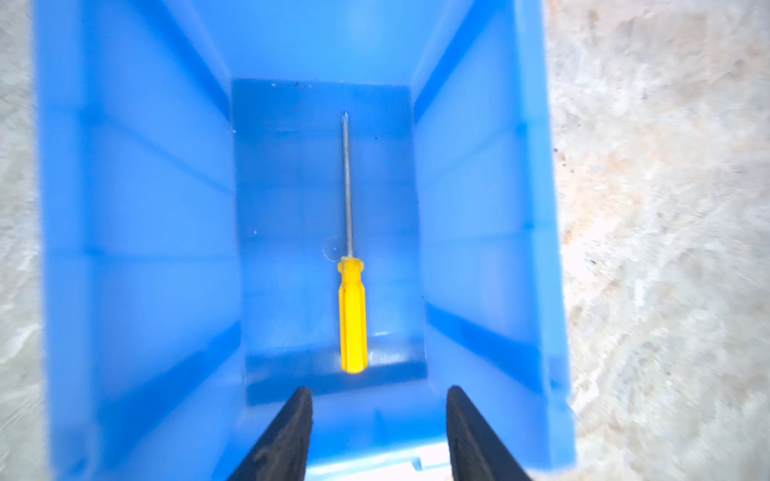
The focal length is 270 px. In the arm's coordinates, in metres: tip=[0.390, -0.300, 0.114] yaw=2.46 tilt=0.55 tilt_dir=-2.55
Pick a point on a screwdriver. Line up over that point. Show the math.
Screwdriver: at (351, 266)
Where the gripper would land: (355, 337)
Error right in the image ≈ -0.003 m
Error up in the image ≈ 0.043 m
Image right, in the arm's axes = (cos(yaw), sin(yaw)) = (cos(2.46), sin(2.46)) = (-0.777, 0.630)
Image up, in the arm's axes = (-sin(yaw), cos(yaw)) = (-0.630, -0.777)
Move = error right · image right + error up · image up = -0.003 · (-0.777, 0.630) + 0.043 · (-0.630, -0.777) = (-0.025, -0.035) m
New position = tip + move = (0.390, -0.300) + (-0.025, -0.035) = (0.365, -0.335) m
Length of the move = √((-0.025)² + (-0.035)²) = 0.043 m
Lined up before the move (within 0.02 m)? 0.043 ≥ 0.02, so no
